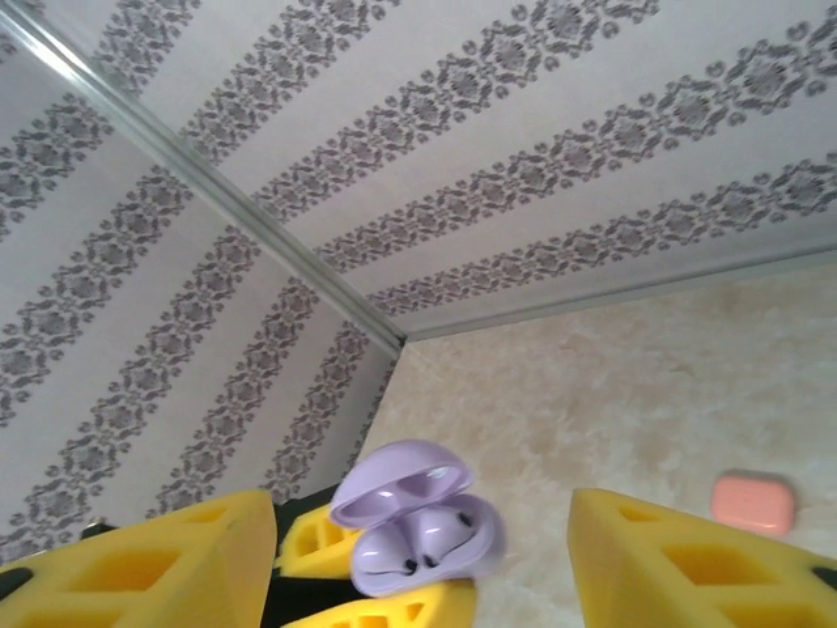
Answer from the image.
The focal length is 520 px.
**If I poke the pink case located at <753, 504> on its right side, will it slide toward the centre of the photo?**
Yes.

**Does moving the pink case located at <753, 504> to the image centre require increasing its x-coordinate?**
No.

